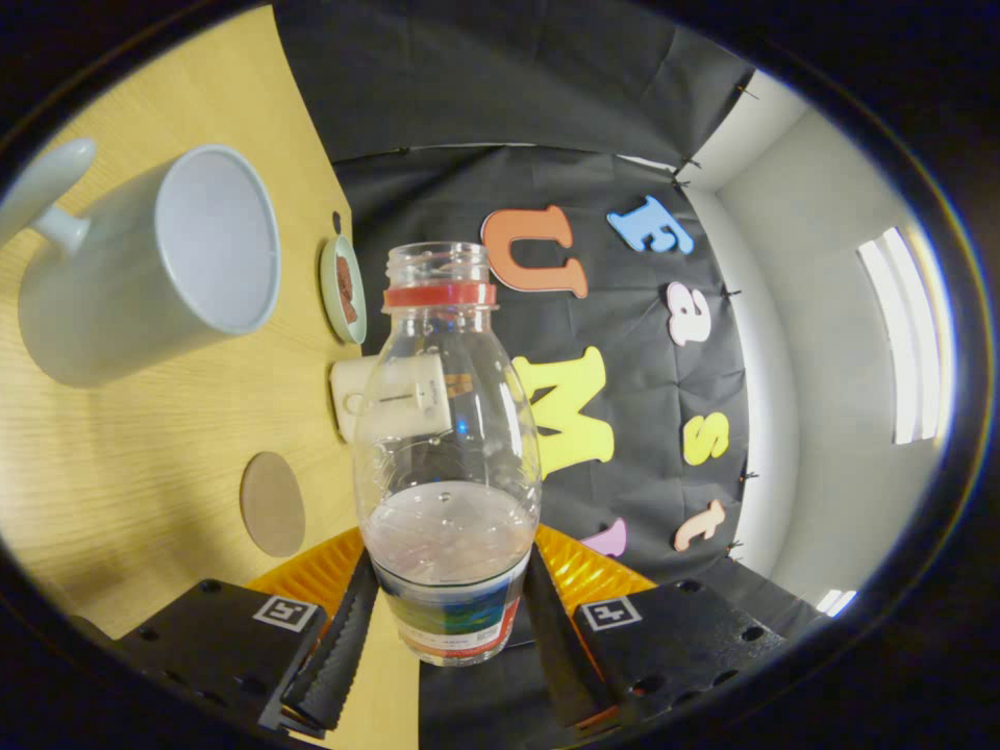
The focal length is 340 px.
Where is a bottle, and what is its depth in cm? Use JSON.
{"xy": [446, 430], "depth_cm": 8.8}
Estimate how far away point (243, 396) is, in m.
0.256
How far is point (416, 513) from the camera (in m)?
0.088
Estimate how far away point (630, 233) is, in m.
0.967
